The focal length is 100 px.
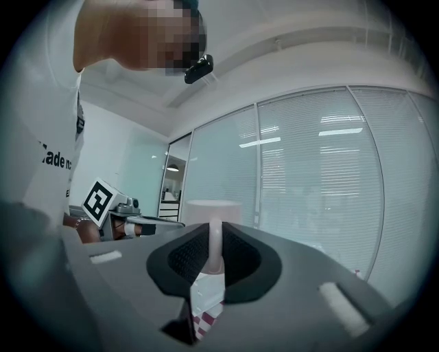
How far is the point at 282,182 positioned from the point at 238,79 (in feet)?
6.310

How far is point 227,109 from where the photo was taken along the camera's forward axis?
1.475m

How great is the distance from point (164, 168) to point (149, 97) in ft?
6.672

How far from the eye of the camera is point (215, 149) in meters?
1.457

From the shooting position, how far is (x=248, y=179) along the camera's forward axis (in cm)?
105.7

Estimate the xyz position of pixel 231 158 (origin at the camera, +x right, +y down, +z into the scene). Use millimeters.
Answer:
(141, -201, 1252)

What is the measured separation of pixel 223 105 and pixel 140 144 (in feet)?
6.593

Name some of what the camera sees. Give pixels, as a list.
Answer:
- cup (230, 212)

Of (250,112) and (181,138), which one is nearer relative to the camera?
(250,112)

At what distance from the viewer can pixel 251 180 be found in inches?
41.02

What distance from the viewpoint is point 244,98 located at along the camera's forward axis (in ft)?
4.315

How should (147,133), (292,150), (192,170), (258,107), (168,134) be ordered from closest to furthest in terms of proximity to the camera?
(292,150), (258,107), (192,170), (147,133), (168,134)

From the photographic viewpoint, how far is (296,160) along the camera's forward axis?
818 mm

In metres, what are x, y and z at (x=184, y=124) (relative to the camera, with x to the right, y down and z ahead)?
(-0.817, -1.165, 2.206)

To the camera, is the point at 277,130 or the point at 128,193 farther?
the point at 128,193

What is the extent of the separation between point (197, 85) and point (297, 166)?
9.174 feet

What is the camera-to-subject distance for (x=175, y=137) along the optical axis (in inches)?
91.68

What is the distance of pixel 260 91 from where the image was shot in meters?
1.171
